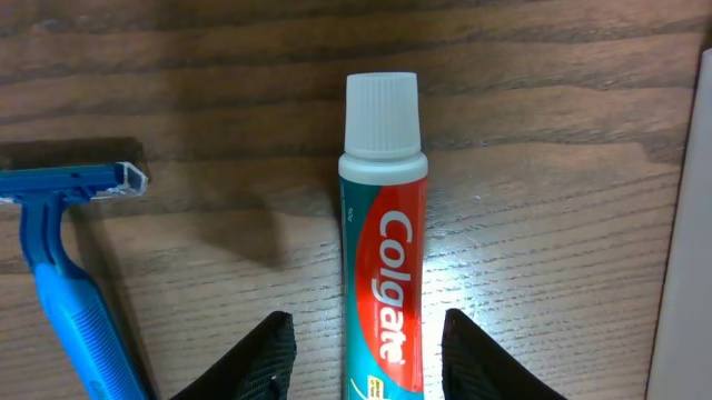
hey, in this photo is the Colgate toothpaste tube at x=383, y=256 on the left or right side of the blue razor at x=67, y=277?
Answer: Right.
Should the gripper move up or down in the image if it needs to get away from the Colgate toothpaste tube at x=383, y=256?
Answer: Down.
